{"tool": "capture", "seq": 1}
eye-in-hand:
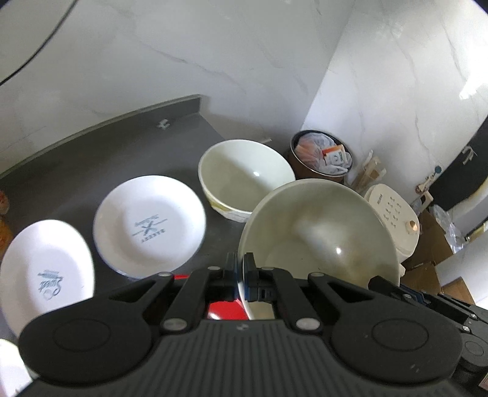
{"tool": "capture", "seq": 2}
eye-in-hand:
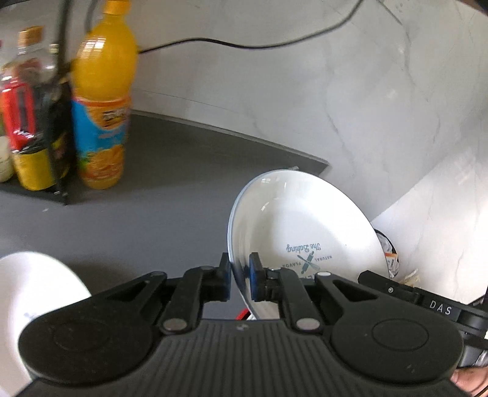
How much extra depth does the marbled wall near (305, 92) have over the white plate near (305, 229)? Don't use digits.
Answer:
Two hundred twenty-eight millimetres.
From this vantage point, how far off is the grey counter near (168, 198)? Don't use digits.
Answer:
Three hundred seventy-four millimetres.
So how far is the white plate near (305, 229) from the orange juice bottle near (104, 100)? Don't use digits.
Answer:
Two hundred sixty-seven millimetres.
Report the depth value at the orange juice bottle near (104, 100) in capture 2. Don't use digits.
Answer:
Two hundred twelve millimetres.
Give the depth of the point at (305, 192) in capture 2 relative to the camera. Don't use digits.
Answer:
Two hundred ten millimetres.
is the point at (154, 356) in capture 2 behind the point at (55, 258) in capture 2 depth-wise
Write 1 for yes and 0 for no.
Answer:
0
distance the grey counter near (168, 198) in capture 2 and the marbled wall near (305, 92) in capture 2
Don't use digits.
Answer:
Three hundred fifty-six millimetres.
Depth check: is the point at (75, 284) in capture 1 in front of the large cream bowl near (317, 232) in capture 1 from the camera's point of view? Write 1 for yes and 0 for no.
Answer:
0
